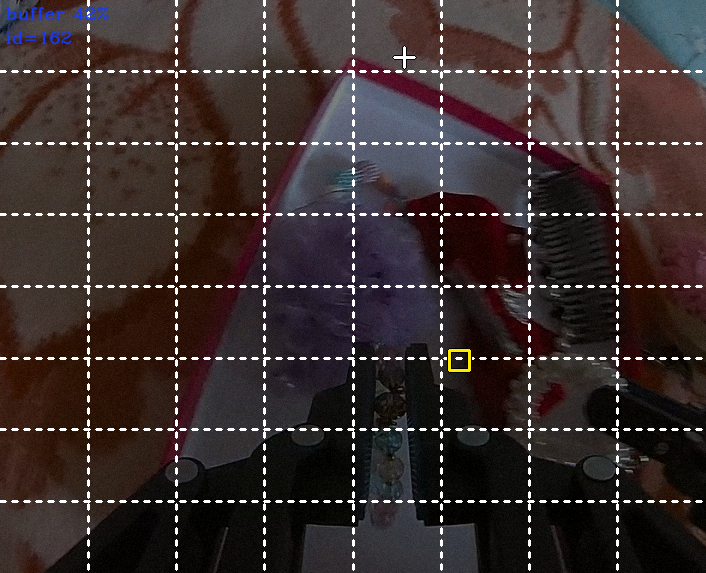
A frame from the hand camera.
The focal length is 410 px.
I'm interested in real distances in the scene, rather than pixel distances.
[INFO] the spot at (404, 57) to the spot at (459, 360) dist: 233 mm
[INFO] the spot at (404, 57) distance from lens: 283 mm
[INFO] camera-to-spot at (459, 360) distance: 188 mm
